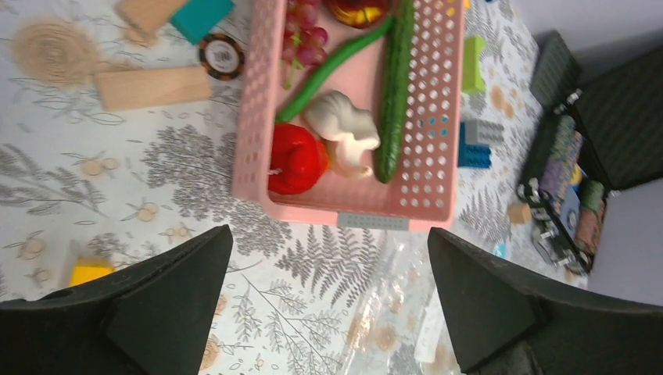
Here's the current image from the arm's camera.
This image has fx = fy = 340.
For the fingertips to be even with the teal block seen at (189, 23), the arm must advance 18.7 centimetres.
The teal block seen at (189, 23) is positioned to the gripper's left.
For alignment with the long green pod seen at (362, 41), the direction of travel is right.
